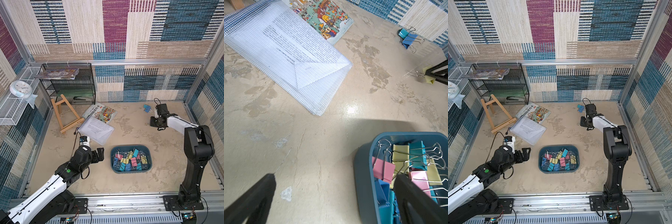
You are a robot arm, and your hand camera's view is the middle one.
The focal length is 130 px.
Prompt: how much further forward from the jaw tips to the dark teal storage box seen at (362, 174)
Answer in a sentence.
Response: Moving straight along its axis, the tool tip reaches the level of the dark teal storage box seen at (362, 174) after 71mm.

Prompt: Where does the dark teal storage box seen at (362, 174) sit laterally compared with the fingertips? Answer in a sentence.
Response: The lateral shift required before the jaws line up with the dark teal storage box seen at (362, 174) is 40mm to the right.

